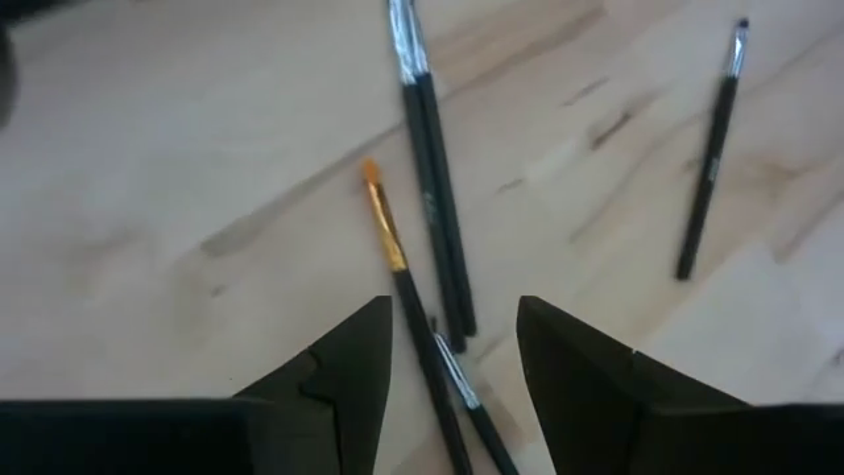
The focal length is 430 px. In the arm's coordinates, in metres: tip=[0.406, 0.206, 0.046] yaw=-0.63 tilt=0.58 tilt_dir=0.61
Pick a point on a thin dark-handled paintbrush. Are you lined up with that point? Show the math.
Thin dark-handled paintbrush: pixel (409, 296)
Going straight down, the gripper lands at: (424, 319)
Gap right in the image ≈ -0.006 m
Gap up in the image ≈ 0.009 m
Image right, in the arm's axes = (cos(yaw), sin(yaw)) = (cos(-0.63), sin(-0.63)) = (0.808, -0.589)
Image up, in the arm's axes = (-sin(yaw), cos(yaw)) = (0.589, 0.808)
Move = gap right * image right + gap up * image up = -0.006 * (0.808, -0.589) + 0.009 * (0.589, 0.808) = (0.000, 0.011) m
New position = tip + move = (0.406, 0.206) + (0.000, 0.011) = (0.406, 0.217) m
Length of the move = sqrt(0.000^2 + 0.011^2) = 0.011 m
Lined up (within 0.02 m)? 0.011 < 0.02, so yes
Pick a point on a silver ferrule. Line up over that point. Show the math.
Silver ferrule: pixel (452, 367)
Going straight down, the gripper lands at: (424, 319)
Gap right in the image ≈ 0.011 m
Gap up in the image ≈ -0.017 m
Image right, in the arm's axes = (cos(yaw), sin(yaw)) = (cos(-0.63), sin(-0.63)) = (0.808, -0.589)
Image up, in the arm's axes = (-sin(yaw), cos(yaw)) = (0.589, 0.808)
Move = gap right * image right + gap up * image up = 0.011 * (0.808, -0.589) + (-0.017) * (0.589, 0.808) = (-0.001, -0.020) m
New position = tip + move = (0.406, 0.206) + (-0.001, -0.020) = (0.405, 0.186) m
Length of the move = sqrt((-0.001)^2 + (-0.020)^2) = 0.02002 m
Lined up already (within 0.02 m)? 0.02002 >= 0.02, so no
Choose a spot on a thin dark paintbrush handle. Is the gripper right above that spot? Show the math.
Thin dark paintbrush handle: pixel (722, 112)
Going straight down, the gripper lands at: (424, 319)
Gap right in the image ≈ 0.147 m
Gap up in the image ≈ 0.099 m
Image right, in the arm's axes = (cos(yaw), sin(yaw)) = (cos(-0.63), sin(-0.63)) = (0.808, -0.589)
Image up, in the arm's axes = (-sin(yaw), cos(yaw)) = (0.589, 0.808)
Move = gap right * image right + gap up * image up = 0.147 * (0.808, -0.589) + 0.099 * (0.589, 0.808) = (0.177, -0.007) m
New position = tip + move = (0.406, 0.206) + (0.177, -0.007) = (0.583, 0.199) m
Length of the move = sqrt(0.177^2 + (-0.007)^2) = 0.177 m
Lined up (within 0.02 m)? 0.177 >= 0.02, so no
